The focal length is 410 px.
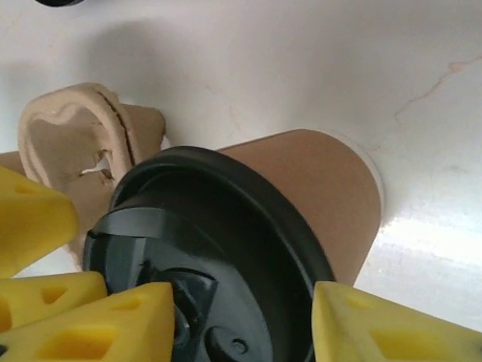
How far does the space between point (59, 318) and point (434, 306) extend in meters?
0.166

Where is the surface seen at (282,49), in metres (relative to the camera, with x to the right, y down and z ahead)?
(0.019, -0.061, 0.188)

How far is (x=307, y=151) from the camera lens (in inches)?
5.84

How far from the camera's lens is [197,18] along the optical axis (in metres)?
0.210

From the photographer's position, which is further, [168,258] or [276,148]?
[276,148]

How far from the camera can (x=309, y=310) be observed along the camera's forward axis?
0.107 meters

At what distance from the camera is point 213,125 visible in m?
0.227

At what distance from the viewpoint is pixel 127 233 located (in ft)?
0.391

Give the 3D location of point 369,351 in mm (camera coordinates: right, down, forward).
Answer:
(20, 26, 65)

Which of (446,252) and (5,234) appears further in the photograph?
(446,252)

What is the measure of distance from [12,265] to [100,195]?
0.516 feet

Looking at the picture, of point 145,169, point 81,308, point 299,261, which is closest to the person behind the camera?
point 81,308

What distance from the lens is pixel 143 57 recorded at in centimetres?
24.2

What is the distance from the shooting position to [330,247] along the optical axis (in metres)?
0.118

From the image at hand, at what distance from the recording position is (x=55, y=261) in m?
0.395

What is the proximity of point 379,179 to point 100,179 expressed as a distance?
0.605ft

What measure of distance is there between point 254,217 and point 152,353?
43mm
